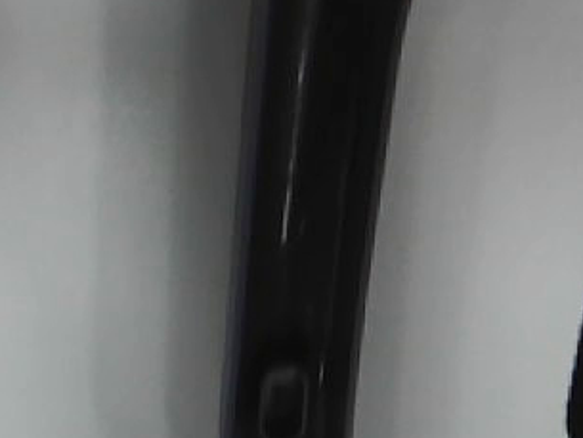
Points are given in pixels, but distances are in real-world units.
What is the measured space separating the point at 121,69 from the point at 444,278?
9.5 cm

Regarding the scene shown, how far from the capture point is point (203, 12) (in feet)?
0.681

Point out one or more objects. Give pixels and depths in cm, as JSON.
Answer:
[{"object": "dustpan", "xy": [316, 276], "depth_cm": 22.6}]

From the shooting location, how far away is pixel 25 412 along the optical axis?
0.795 ft

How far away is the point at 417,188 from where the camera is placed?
231 millimetres

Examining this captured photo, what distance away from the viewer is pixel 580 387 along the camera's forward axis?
0.417 ft

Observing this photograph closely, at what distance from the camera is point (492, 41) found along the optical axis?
0.717 feet

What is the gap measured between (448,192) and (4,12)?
4.42 inches

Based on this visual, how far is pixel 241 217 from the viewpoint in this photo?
8.80 inches

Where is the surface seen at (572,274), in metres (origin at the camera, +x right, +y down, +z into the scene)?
(0.069, 0.013, 0.244)

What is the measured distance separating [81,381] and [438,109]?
0.365ft

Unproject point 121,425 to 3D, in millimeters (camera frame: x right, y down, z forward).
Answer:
(-44, 53, 247)

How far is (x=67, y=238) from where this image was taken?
0.225 m

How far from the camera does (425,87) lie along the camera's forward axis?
8.70 inches

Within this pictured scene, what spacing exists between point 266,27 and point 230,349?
0.081 m
